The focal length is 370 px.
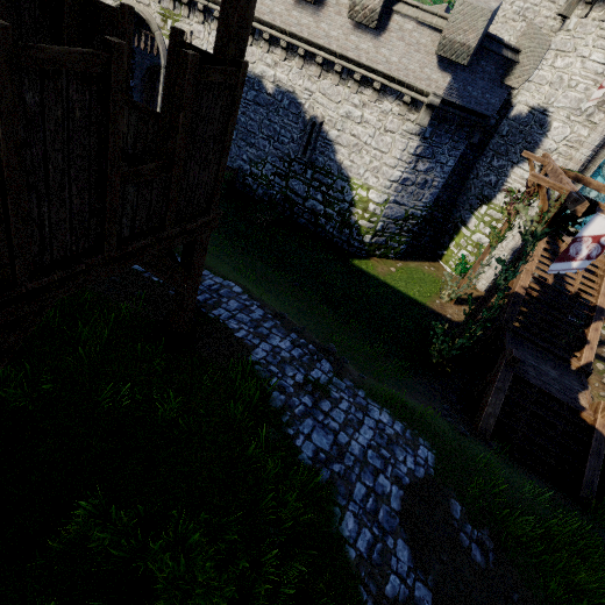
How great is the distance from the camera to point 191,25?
61.5 feet

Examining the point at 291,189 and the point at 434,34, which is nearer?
the point at 434,34

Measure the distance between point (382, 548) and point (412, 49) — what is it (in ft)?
55.5

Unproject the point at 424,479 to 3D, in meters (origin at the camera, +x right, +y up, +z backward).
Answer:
(2.40, -3.48, -7.55)

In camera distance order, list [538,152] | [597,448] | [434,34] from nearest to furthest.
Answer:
[597,448], [434,34], [538,152]

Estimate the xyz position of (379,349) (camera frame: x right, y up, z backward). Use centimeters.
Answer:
(293, -174, -1420)

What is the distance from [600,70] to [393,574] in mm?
20872

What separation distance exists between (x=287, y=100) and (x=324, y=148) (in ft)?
9.82

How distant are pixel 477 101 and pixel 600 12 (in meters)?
6.71

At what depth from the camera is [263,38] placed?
17.2 meters

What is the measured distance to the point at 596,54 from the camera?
15.6 m

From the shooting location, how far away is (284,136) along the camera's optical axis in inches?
756

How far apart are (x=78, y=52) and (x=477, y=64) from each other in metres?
16.5

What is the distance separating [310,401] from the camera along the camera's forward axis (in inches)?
301

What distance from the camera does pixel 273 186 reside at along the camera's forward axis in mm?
20796

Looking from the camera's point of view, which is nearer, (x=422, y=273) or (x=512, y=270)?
(x=512, y=270)

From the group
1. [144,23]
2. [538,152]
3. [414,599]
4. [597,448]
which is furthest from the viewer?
[144,23]

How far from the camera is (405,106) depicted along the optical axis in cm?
1596

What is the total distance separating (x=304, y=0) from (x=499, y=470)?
1897cm

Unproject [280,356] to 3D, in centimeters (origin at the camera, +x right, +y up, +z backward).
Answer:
(-48, -118, -842)

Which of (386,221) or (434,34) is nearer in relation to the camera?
(434,34)

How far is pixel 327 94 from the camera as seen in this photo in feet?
56.8

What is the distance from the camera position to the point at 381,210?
18797mm
